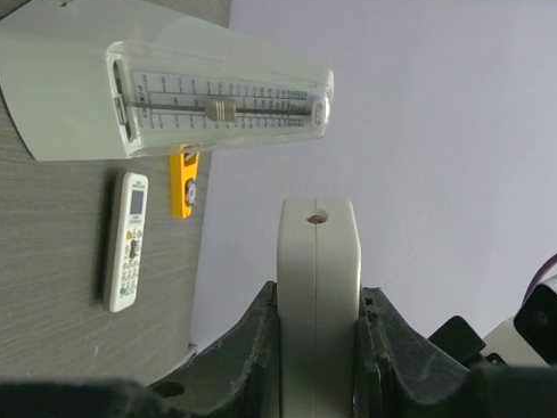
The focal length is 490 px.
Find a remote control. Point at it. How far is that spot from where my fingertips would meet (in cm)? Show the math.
Where the fingertips would meet: pixel (324, 290), depth ~ 14.9 cm
Remote control: pixel (131, 186), depth ~ 45.3 cm
Forward = object depth - fingertip depth = 45.3 - 14.9 = 30.4 cm
Right of the fingertips ~ -18.5 cm
Down from the fingertips ~ -5.9 cm
Straight-line distance = sqrt(forward**2 + right**2 + down**2) = sqrt(30.4**2 + (-18.5)**2 + (-5.9)**2) = 36.1 cm
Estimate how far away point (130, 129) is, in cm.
33.1
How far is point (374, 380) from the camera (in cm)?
8.8
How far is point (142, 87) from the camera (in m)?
0.314
